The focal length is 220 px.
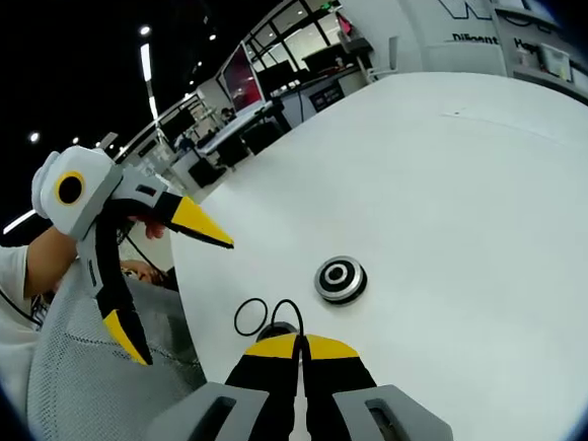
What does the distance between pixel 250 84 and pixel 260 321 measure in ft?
2.22

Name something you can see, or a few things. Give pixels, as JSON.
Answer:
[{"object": "held ring", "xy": [286, 309]}]

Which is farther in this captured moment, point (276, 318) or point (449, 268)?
point (276, 318)

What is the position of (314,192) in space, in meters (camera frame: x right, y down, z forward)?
(0.031, -0.042, 0.317)

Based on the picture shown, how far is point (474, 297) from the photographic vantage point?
0.11 m

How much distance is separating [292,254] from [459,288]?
0.18 metres

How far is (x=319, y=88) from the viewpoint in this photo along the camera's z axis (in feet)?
5.89

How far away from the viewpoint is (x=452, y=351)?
0.10 metres

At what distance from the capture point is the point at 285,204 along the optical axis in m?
0.33

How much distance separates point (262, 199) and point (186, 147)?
146.09 inches

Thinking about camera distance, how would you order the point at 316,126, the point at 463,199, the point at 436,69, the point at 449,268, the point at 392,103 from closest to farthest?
the point at 449,268
the point at 463,199
the point at 392,103
the point at 316,126
the point at 436,69

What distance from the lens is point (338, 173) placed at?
0.32 m

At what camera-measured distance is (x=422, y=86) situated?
510 millimetres

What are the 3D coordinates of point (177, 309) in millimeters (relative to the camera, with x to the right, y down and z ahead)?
(-181, 136, 277)

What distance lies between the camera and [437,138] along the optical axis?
10.71 inches

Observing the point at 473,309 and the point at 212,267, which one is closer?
the point at 473,309

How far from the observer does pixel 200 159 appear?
3.35 metres

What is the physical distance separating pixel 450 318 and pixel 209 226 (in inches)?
7.09
